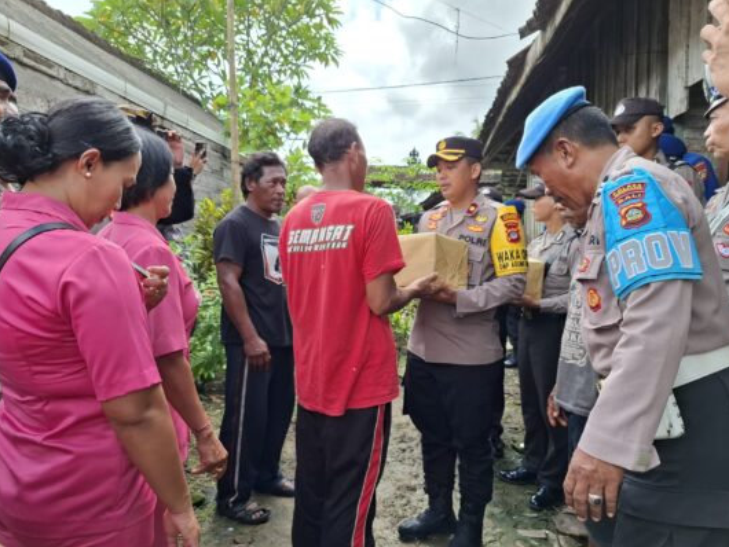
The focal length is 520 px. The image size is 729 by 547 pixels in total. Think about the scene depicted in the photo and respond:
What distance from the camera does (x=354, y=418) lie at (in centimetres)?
218

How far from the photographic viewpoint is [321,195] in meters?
2.25

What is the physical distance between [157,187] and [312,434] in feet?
3.95

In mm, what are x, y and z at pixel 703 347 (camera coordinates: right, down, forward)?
(919, 200, 1403)

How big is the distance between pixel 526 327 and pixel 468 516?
1.37m

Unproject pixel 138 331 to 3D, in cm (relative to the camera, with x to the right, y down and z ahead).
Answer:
(-55, 14, 126)

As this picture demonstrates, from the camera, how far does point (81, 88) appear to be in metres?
5.32

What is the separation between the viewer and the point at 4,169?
1.34m

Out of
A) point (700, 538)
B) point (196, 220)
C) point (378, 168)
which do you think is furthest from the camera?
point (378, 168)

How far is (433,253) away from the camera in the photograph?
2591mm

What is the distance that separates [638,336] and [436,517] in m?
2.05

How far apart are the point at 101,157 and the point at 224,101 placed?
793 cm

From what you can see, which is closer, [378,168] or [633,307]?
[633,307]

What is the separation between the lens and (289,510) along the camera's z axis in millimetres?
3238

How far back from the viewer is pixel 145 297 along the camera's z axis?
64.5 inches

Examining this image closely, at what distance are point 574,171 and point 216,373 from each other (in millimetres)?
4544

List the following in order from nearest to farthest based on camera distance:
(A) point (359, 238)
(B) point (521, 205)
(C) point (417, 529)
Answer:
(A) point (359, 238) < (C) point (417, 529) < (B) point (521, 205)

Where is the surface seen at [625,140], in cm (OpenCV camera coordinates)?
(148, -75, 297)

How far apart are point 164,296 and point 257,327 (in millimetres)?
1610

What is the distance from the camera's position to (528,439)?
3.65 metres

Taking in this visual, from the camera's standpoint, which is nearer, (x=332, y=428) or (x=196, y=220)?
(x=332, y=428)

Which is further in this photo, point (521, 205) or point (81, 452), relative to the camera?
point (521, 205)

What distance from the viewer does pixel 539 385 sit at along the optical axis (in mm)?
3397
